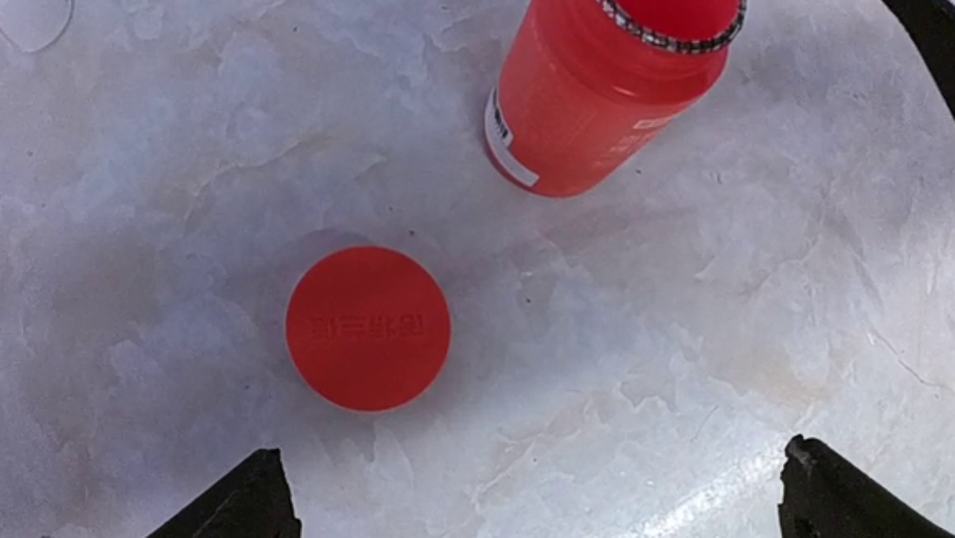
Would a coin placed midway between the small white bottle @ (35, 22) and the red cap @ (368, 317) be on the right of the red cap @ (368, 317) in the photo?
no
If the red cap @ (368, 317) shifted slightly right in the frame, would the horizontal distance between the red cap @ (368, 317) and the small white bottle @ (35, 22) shrink?
no
Ignoring the half of the frame that the red bottle @ (635, 14) is in, which half remains to look at, right or left?
left
